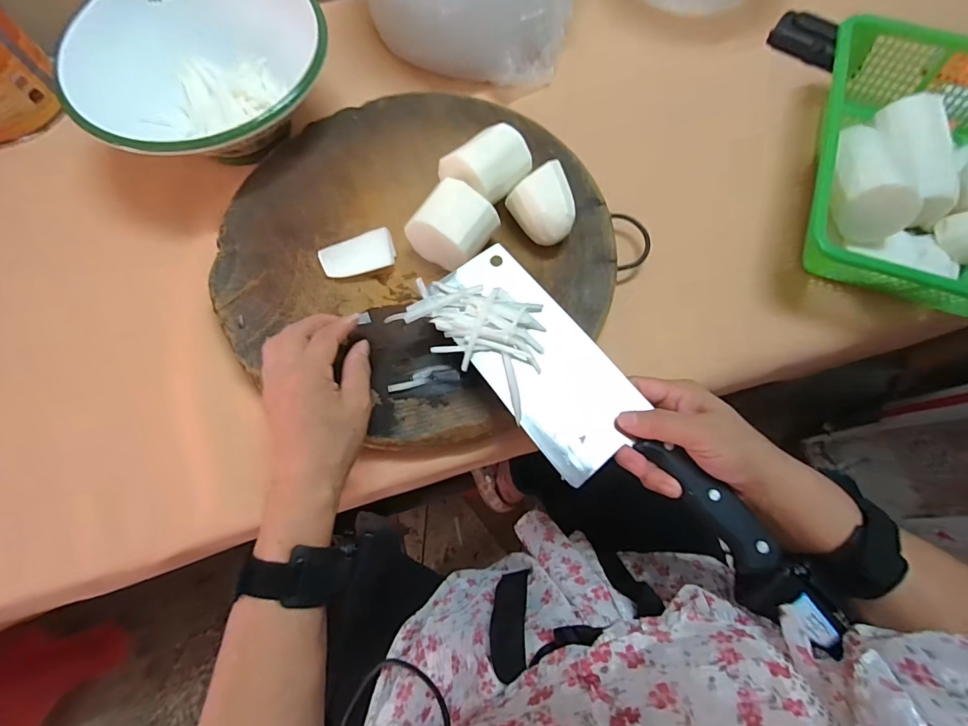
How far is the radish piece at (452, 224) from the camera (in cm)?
38.1
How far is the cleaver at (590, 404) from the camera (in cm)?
31.5
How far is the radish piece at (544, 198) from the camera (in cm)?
38.9
